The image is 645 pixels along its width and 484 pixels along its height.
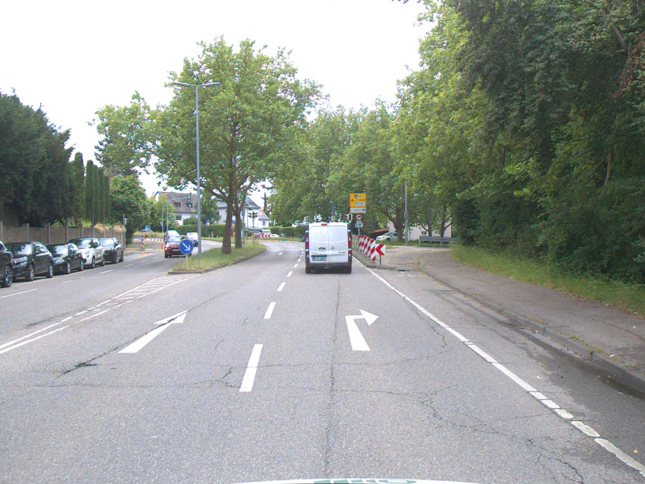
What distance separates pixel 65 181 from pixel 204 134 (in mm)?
9653

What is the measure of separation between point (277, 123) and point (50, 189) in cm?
1387

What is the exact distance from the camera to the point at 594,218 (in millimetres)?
17963

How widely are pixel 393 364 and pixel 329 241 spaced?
1691cm

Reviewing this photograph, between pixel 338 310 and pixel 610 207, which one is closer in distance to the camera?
pixel 338 310

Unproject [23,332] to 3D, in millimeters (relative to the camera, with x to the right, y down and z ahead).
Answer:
(-5039, 1446, 11042)

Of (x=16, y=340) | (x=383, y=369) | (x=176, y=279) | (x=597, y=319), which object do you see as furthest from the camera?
(x=176, y=279)

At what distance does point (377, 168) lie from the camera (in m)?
76.4

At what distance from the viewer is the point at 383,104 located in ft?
261

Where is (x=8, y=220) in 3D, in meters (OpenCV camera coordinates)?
(-16.68, -1.08, 34.78)

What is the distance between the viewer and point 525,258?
23540mm

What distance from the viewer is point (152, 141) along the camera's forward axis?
36948mm

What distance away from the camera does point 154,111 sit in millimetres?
40492

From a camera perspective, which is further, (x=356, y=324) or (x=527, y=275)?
(x=527, y=275)

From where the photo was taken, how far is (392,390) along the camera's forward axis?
21.4ft

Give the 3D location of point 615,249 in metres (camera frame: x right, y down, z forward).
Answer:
(8.02, 0.21, 17.72)

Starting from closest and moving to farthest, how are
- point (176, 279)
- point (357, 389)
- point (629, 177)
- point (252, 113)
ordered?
point (357, 389) → point (629, 177) → point (176, 279) → point (252, 113)

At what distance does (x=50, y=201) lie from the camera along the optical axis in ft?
132

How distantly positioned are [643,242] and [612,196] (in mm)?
9116

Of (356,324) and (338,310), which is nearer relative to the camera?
(356,324)

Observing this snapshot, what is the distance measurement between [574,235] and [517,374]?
40.4 feet

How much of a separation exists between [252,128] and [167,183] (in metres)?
8.31

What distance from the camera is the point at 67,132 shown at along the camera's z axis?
125 feet
